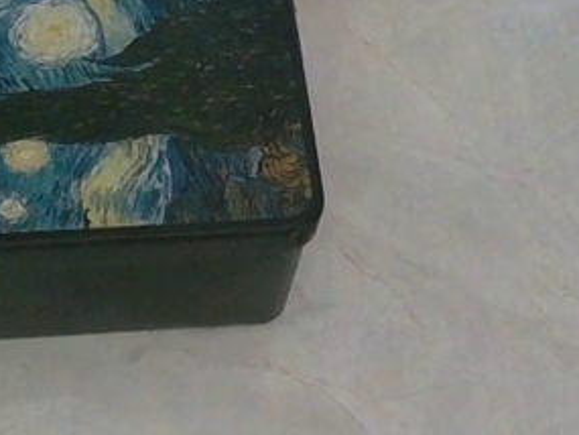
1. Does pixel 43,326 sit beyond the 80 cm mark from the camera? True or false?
false
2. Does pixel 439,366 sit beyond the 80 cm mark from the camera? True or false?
false
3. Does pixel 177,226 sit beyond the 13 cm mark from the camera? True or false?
true
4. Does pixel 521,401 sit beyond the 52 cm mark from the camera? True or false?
false
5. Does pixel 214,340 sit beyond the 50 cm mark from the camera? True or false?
false
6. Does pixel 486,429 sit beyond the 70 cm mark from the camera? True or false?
false
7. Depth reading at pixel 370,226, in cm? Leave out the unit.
37.2
